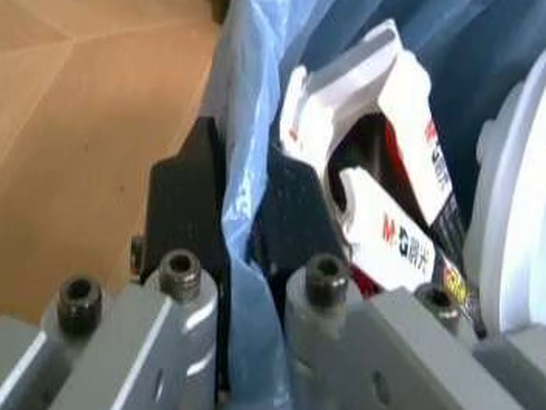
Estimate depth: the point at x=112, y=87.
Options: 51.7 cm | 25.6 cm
51.7 cm
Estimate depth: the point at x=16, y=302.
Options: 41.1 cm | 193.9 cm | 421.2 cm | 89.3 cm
41.1 cm
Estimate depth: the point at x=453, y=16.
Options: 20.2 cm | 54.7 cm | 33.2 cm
20.2 cm
